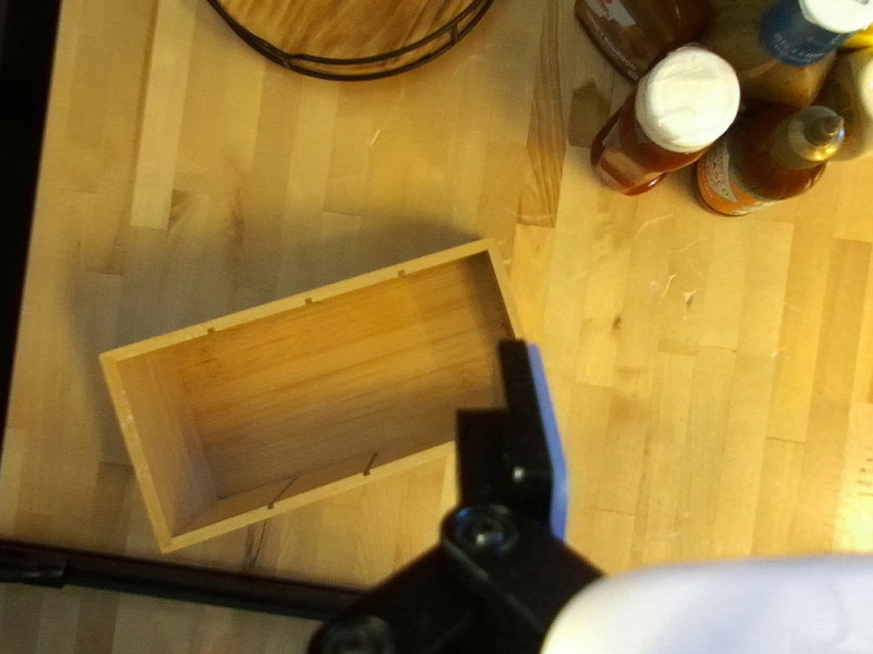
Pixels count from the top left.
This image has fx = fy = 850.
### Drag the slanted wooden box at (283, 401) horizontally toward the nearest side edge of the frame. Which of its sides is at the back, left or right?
right

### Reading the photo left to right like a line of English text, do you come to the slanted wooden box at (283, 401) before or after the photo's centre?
before

